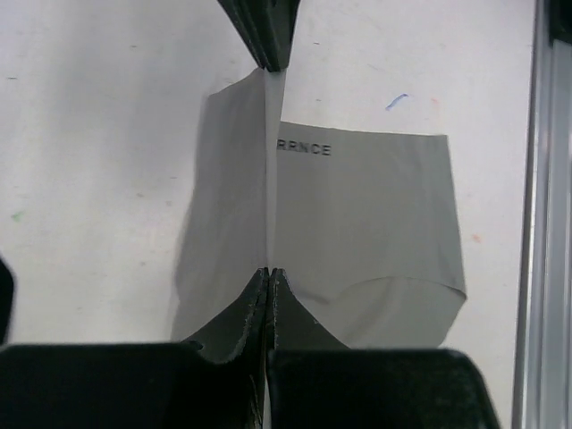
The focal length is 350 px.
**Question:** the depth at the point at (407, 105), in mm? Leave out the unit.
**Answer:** 284

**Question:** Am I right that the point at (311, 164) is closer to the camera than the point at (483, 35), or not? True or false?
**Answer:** True.

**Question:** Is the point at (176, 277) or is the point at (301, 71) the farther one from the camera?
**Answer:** point at (301, 71)

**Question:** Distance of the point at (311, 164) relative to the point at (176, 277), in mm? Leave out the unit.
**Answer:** 122

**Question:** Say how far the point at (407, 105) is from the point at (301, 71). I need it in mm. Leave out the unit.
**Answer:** 92

